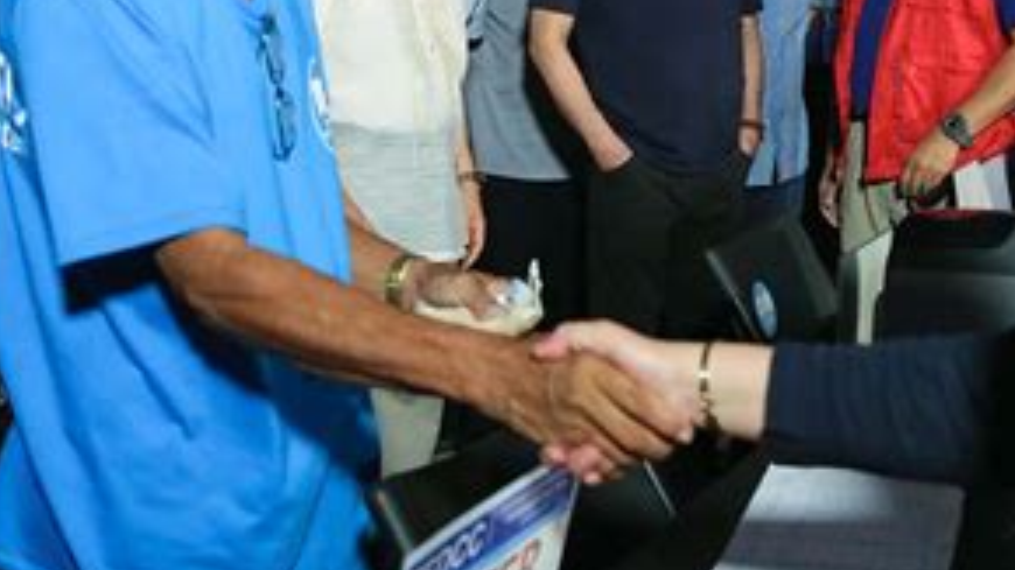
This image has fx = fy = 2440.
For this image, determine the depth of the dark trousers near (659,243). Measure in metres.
About 4.16 m
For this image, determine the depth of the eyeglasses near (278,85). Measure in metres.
About 2.26 m
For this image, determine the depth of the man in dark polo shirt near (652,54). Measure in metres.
About 4.12 m
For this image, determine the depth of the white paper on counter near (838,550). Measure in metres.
About 2.33 m
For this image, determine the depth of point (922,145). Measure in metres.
About 3.79 m
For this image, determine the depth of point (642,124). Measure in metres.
About 4.13 m
